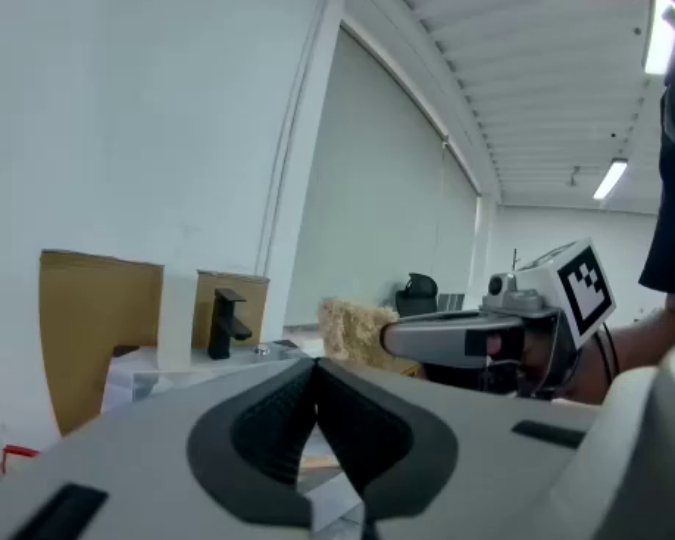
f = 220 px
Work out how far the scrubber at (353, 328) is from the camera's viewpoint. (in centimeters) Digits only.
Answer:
16.7
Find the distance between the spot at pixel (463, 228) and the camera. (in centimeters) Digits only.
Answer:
295.8
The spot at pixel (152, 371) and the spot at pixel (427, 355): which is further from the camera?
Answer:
spot at pixel (152, 371)
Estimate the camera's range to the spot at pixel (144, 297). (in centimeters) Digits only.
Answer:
42.5
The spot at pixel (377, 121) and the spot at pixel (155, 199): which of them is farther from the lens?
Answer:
spot at pixel (377, 121)
